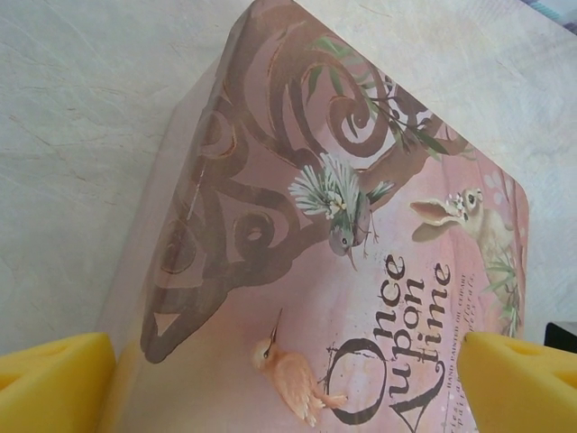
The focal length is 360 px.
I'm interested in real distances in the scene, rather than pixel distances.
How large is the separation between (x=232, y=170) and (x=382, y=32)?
23.8 centimetres

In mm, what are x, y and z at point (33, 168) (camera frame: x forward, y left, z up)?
(140, 100, 20)

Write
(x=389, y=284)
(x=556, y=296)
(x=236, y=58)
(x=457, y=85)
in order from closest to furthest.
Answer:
1. (x=236, y=58)
2. (x=389, y=284)
3. (x=457, y=85)
4. (x=556, y=296)

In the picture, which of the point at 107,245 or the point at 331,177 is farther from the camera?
the point at 107,245

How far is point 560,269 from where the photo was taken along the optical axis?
1.367ft

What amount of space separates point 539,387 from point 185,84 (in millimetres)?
180

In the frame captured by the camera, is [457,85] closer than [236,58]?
No

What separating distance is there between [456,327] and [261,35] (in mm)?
131

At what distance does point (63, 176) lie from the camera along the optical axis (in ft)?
0.478

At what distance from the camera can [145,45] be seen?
0.557 ft

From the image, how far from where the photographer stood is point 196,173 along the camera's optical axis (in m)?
0.089

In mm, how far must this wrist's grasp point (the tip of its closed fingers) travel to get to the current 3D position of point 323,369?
18

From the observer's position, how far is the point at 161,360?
8.0 cm

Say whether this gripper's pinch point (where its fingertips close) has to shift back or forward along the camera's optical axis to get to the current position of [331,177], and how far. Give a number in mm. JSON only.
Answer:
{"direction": "forward", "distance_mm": 21}

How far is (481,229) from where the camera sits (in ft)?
0.529

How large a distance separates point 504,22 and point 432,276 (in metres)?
0.404

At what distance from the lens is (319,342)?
10.4 centimetres

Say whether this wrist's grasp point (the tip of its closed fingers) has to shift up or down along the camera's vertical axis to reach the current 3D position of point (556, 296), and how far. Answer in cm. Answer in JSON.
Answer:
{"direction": "down", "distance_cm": 5.5}

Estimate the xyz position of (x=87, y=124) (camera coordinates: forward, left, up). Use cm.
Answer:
(15.3, 8.5, 4.1)

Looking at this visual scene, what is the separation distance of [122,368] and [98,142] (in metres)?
0.108

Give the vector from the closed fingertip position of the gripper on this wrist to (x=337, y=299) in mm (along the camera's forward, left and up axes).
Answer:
(17, -16, 10)

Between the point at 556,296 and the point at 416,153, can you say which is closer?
the point at 416,153

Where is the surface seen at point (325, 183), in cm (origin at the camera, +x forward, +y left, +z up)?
(11.3, -1.3, 1.1)

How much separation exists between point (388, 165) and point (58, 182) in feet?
0.433

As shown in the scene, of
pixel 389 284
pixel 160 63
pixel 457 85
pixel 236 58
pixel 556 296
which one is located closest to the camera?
pixel 236 58

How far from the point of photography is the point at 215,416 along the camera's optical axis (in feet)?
0.279

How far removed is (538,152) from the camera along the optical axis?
0.414 m
